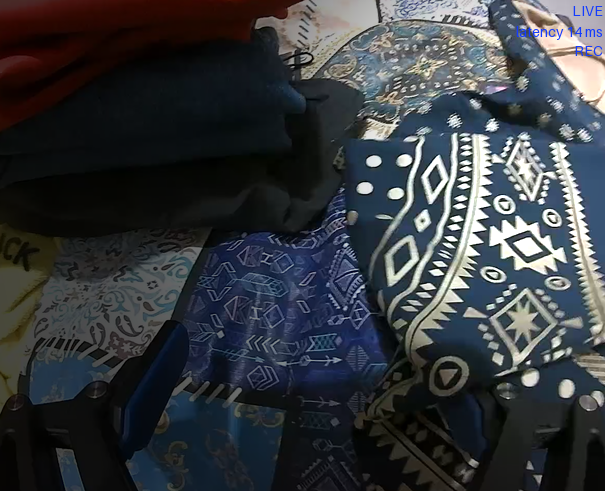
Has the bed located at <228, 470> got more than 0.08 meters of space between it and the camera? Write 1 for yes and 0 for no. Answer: 1
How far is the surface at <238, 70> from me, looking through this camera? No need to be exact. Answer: The surface at <238, 70> sits about 0.12 meters away.
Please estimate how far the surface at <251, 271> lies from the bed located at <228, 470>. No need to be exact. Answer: About 0.11 meters apart.
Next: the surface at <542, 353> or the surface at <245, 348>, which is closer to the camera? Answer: the surface at <542, 353>
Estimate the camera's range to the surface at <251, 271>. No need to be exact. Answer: Approximately 0.19 meters.
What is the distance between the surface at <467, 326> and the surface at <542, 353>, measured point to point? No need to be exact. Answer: It comes to 0.03 meters.
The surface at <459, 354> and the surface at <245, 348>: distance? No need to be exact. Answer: About 0.11 meters, straight-line.
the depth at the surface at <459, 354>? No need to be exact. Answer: Looks like 0.09 meters.
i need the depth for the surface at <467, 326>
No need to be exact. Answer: Approximately 0.10 meters.
